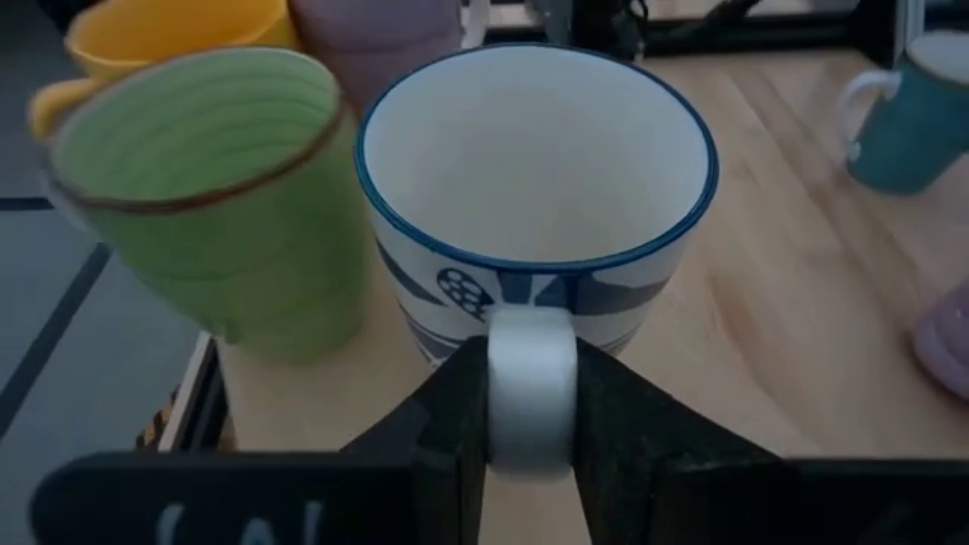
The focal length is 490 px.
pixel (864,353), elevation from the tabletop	0.0 centimetres
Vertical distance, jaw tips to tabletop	23.4 centimetres
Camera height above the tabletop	33.2 centimetres
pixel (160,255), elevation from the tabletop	23.1 centimetres
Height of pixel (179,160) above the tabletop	22.3 centimetres
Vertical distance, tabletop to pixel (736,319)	0.0 centimetres
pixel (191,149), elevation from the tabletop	22.4 centimetres
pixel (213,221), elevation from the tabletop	24.0 centimetres
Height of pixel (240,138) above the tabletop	22.2 centimetres
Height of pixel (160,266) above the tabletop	22.6 centimetres
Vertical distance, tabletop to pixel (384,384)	14.8 centimetres
